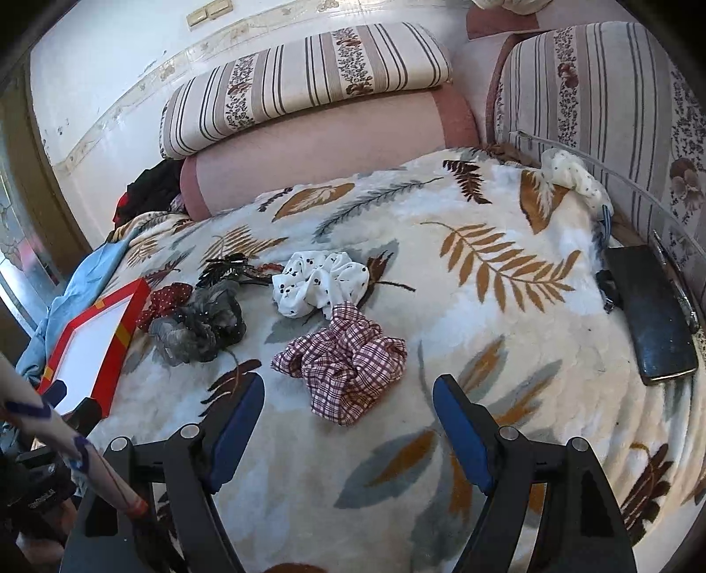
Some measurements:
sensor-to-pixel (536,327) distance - 17.4 cm
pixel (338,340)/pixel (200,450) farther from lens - pixel (338,340)
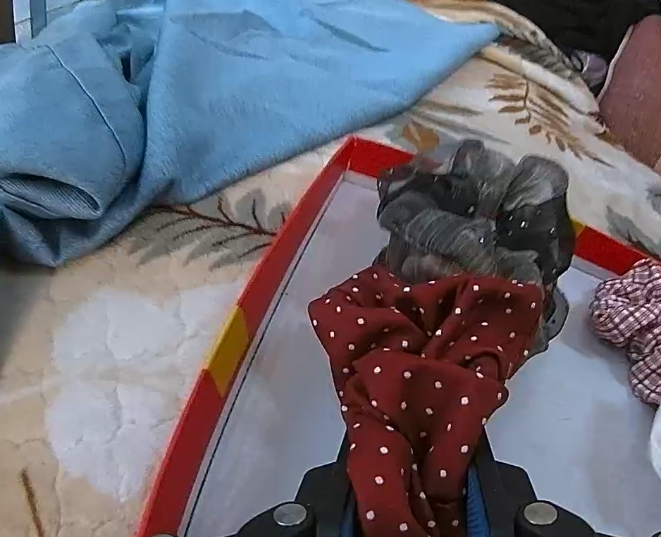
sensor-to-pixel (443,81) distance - 38.5 cm
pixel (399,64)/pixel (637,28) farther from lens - pixel (637,28)
